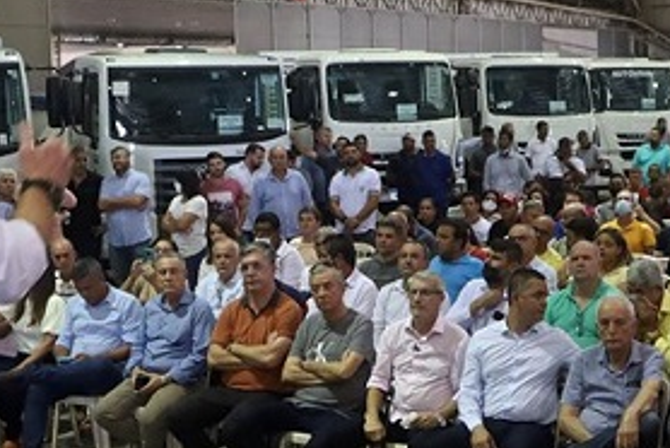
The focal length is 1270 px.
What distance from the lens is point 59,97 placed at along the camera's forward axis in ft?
41.4

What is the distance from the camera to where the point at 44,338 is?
7603 millimetres

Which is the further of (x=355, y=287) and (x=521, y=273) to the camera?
(x=355, y=287)

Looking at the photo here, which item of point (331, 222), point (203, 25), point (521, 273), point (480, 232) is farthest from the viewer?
point (203, 25)

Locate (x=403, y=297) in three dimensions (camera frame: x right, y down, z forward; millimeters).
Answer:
(380, 409, 7023)

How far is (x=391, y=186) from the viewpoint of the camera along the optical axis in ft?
47.5

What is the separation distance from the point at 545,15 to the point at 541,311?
33.8 metres

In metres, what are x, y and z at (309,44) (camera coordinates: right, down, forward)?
(-0.44, -3.08, 22.23)

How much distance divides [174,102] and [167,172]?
72 centimetres

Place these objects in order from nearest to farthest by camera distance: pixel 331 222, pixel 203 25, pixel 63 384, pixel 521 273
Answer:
pixel 521 273 → pixel 63 384 → pixel 331 222 → pixel 203 25

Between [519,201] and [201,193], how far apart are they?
2.92m

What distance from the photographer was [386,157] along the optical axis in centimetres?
1495

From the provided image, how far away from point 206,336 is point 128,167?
4821 mm

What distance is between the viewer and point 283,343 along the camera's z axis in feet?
21.6

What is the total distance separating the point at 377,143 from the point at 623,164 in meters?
5.32

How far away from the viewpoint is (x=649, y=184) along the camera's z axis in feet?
48.3

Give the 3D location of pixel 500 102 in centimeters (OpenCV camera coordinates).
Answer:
(223, -163, 1737)

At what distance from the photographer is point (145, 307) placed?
7.30m

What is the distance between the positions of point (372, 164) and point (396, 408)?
867 centimetres

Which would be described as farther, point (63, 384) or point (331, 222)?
point (331, 222)

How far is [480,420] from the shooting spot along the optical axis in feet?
18.8

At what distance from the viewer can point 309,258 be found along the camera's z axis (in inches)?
363

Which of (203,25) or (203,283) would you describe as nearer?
(203,283)
